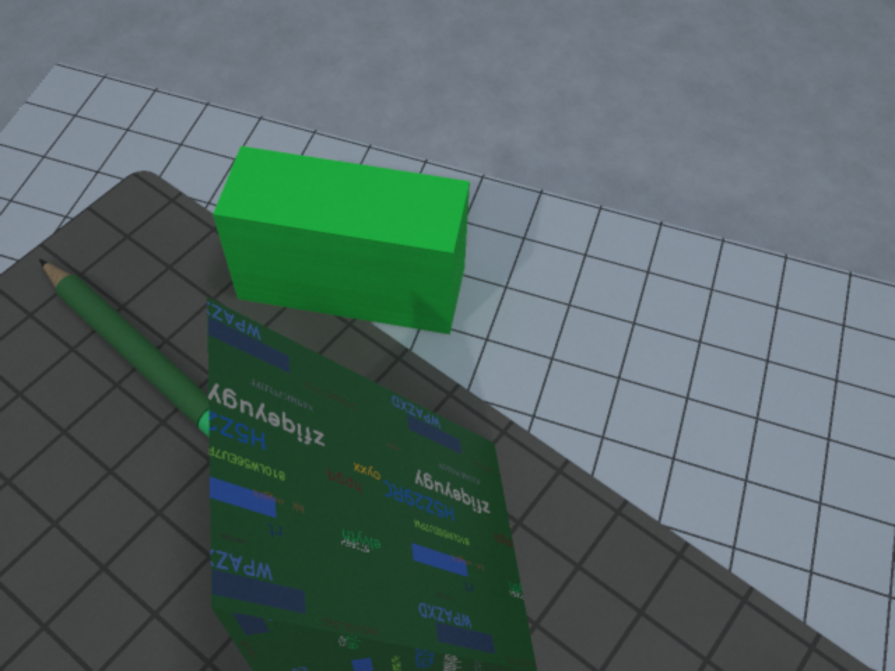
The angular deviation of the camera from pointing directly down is 32 degrees.
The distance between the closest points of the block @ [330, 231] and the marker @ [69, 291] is 4.2 cm.
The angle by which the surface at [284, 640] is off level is 90 degrees.
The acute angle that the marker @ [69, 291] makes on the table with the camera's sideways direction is 42 degrees.
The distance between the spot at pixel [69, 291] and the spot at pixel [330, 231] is 12.5 cm.
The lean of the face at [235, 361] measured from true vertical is 37 degrees.
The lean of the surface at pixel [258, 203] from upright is 90 degrees.
